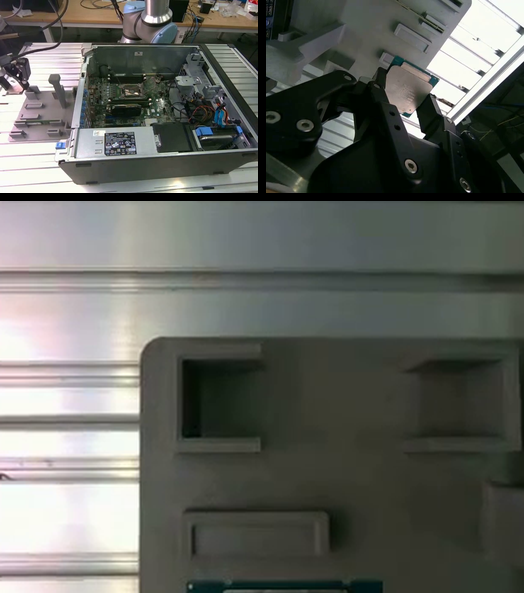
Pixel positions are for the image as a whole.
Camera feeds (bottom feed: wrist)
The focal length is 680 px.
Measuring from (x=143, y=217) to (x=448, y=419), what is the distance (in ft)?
0.50

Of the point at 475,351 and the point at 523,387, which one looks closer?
the point at 475,351

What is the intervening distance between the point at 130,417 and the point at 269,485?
0.212 ft

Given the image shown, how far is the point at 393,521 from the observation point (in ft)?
0.91

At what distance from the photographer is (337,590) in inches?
5.94

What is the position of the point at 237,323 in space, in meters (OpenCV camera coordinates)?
(-0.011, -0.031, 0.285)

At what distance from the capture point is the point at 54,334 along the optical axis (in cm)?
28.1

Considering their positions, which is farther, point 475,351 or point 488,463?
point 488,463

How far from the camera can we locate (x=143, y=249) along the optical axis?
28.5cm

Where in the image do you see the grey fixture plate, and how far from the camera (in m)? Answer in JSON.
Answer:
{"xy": [384, 502], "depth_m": 0.277}

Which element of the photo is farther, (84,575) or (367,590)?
(84,575)

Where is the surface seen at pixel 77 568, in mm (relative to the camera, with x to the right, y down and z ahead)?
(-76, 71, 275)

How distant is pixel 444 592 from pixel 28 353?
19.9 cm

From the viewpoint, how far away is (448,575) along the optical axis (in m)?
0.28

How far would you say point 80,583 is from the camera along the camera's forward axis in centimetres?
27.4

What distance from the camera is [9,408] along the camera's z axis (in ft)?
0.91

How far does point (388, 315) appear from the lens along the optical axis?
28.8 cm

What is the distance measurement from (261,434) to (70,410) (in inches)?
3.16
